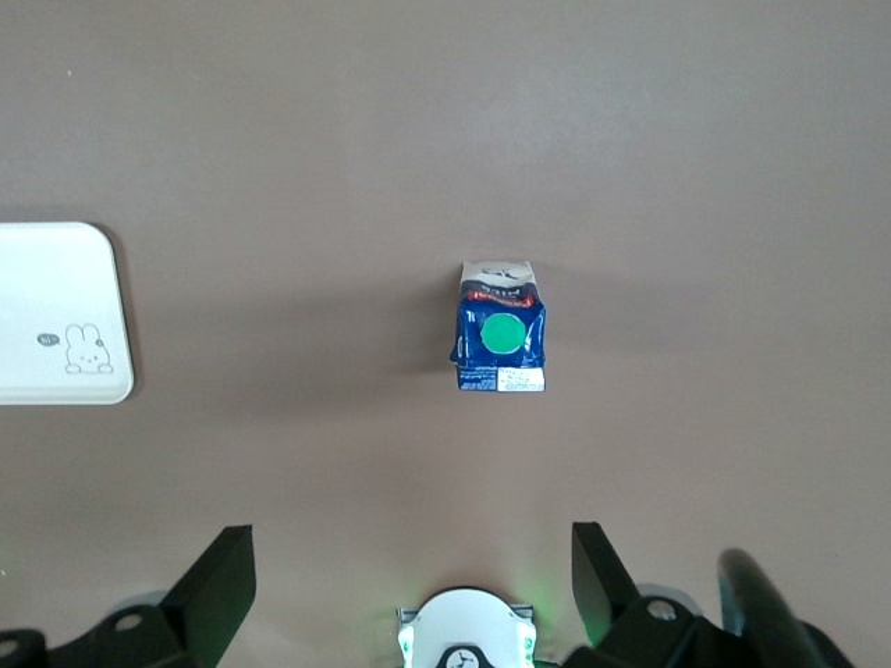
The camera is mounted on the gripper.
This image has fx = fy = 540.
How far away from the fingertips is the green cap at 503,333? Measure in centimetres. 27.7 centimetres
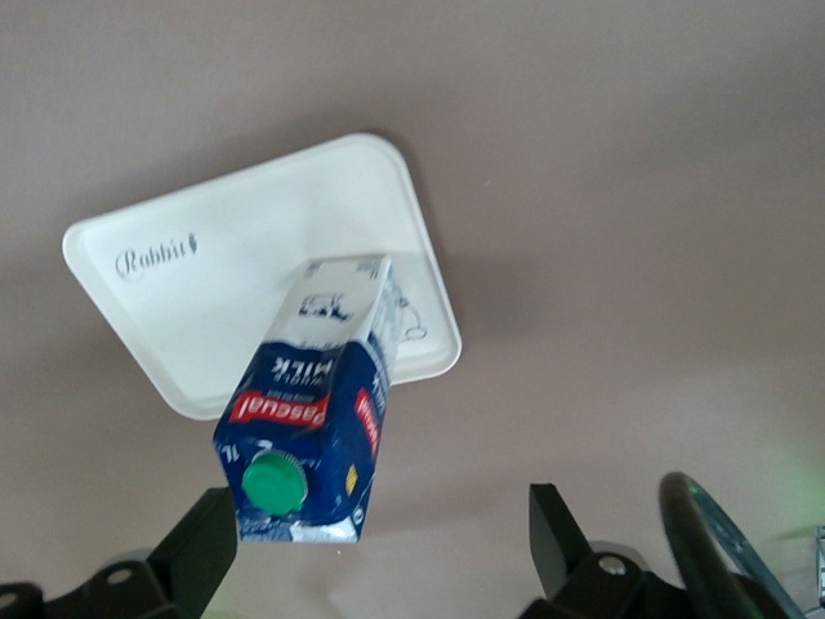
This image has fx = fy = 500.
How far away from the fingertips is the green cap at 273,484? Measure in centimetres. 10.6 centimetres
